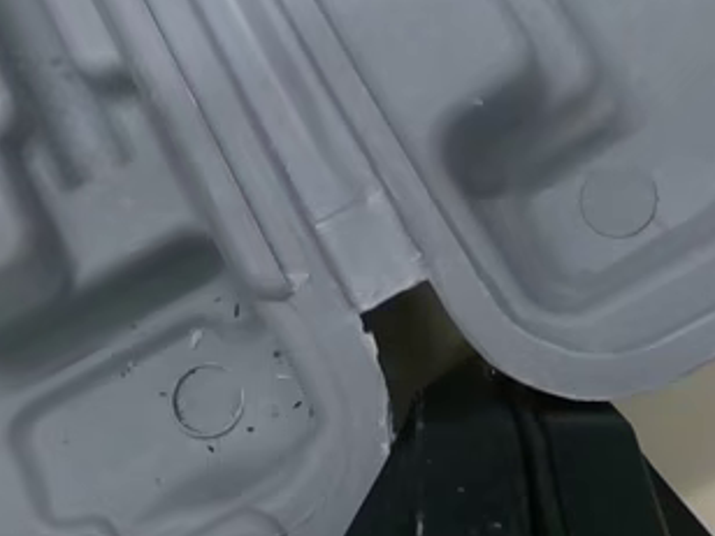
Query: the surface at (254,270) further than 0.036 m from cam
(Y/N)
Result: Y
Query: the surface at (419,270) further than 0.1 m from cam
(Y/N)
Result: N
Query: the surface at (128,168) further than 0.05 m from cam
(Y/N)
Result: Y
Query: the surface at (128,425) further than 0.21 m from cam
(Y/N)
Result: N
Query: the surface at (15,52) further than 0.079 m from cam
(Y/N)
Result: Y
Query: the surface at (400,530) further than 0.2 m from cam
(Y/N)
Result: N
